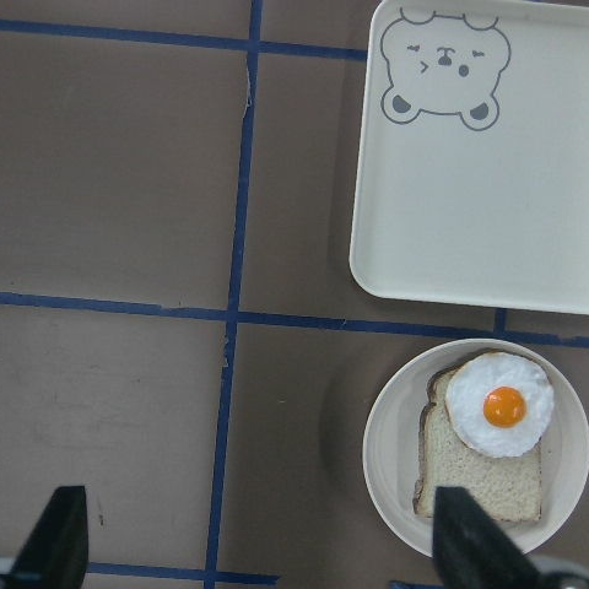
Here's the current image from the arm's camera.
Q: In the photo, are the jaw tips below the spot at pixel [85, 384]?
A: yes
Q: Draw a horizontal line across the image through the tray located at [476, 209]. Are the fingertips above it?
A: no
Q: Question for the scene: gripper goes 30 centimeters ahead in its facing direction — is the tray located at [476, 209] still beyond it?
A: yes
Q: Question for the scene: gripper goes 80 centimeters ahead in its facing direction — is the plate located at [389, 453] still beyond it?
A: no
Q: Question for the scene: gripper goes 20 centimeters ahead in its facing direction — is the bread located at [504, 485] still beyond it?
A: yes
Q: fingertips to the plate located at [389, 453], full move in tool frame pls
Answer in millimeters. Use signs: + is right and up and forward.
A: (+145, -117, +332)
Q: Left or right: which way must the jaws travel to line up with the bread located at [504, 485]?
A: right
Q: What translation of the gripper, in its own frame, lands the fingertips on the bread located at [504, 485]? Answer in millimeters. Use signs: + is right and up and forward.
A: (+242, -141, +319)
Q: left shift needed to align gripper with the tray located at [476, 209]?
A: no
